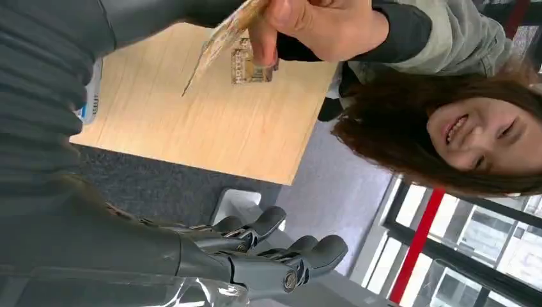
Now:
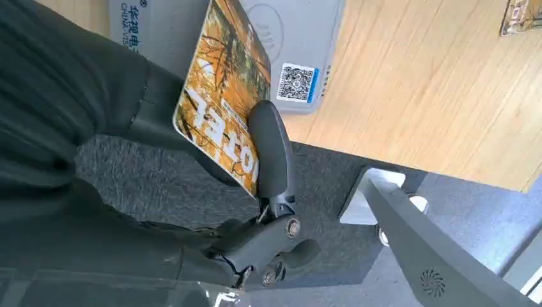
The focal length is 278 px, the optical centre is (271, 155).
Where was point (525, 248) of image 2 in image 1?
[362, 246]
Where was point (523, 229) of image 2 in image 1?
[358, 230]
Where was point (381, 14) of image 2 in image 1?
[141, 67]
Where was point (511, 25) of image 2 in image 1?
[237, 79]
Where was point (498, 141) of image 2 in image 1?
[256, 149]
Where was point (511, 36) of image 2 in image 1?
[240, 85]
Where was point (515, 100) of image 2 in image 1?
[259, 123]
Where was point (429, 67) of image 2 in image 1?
[187, 100]
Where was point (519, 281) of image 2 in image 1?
[361, 273]
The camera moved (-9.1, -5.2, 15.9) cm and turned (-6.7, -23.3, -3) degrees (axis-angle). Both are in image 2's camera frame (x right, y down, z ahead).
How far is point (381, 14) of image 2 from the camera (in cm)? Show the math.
Same point in image 1: (141, 67)
Lens distortion: small
Without the rotation = (141, 67) rotated by (6.7, 23.3, 3) degrees = (265, 36)
Parallax in x = 265 - 381 = -116 px
Pixels from centre = 265 - 271 = -6 px
Depth = (focal length · move right - pixels from centre · move ahead) / parallax = (278 · (-9.1) - (-6) · 15.9) / (-116) = (-2529.8 - (-95.4)) / (-116) = -2434.4 / (-116) = 21.0 cm
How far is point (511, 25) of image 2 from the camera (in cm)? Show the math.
Same point in image 1: (237, 79)
Lens distortion: small
Without the rotation = (237, 79) rotated by (6.7, 23.3, 3) degrees = (359, 40)
Parallax in x = 359 - 511 = -152 px
Pixels from centre = 359 - 271 = 88 px
Depth = (focal length · move right - pixels from centre · move ahead) / parallax = (278 · (-9.1) - 88 · 15.9) / (-152) = (-2529.8 - 1399.2) / (-152) = -3929 / (-152) = 25.8 cm
